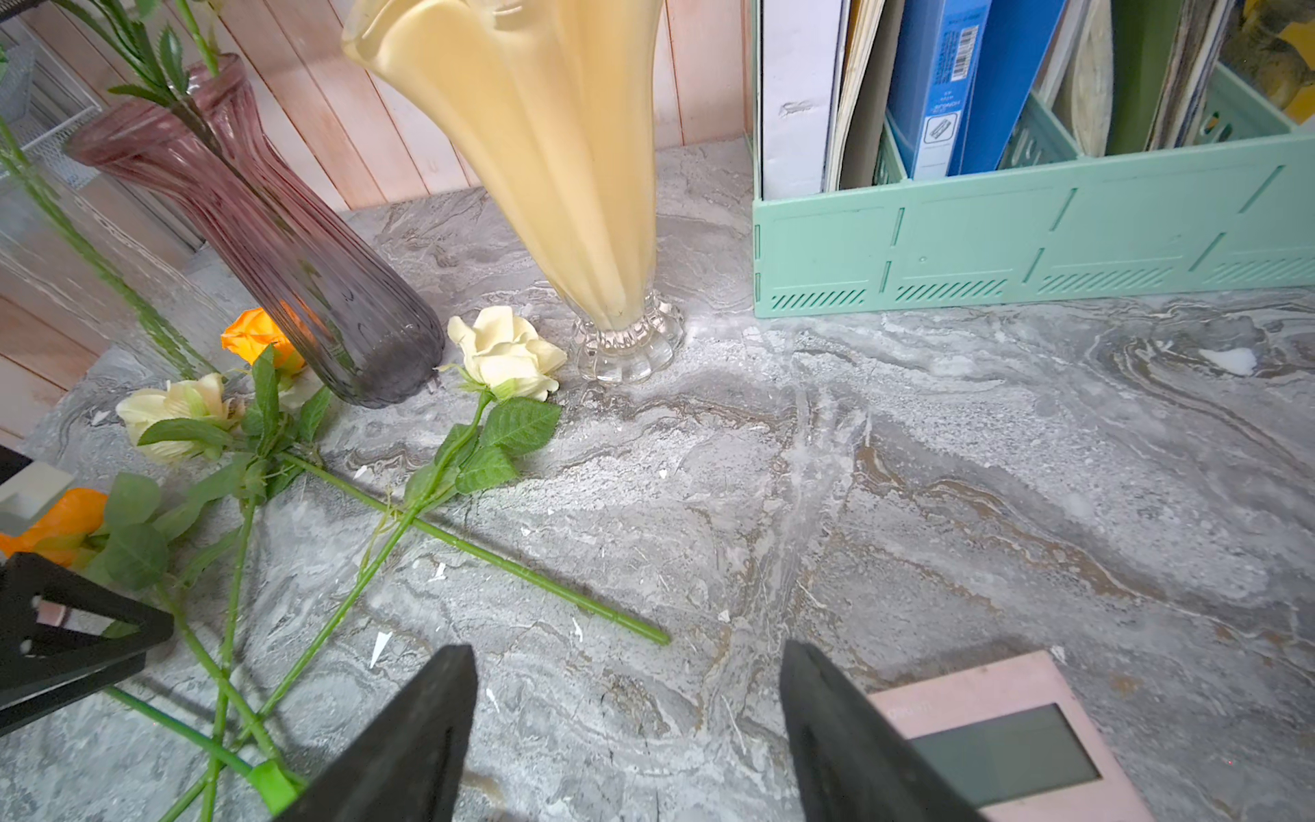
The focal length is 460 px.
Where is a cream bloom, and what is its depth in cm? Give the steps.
Location: (514, 361)
Edges: (472, 327), (549, 392)
Size in the image = √((549 - 472)² + (392 - 327)²) = 101 px
Actual size ≈ 7.1 cm
Distance = focal length · actual size / size in the image = 460 · 7.1 / 101 = 32.3 cm
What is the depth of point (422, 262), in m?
0.517
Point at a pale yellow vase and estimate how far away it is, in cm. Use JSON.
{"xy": [527, 75], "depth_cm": 17.4}
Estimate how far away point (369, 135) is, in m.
0.597
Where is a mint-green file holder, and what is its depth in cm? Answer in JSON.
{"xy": [1066, 227], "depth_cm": 25.5}
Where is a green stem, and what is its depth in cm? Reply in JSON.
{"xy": [125, 697], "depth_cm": 29.3}
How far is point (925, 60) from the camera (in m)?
0.231
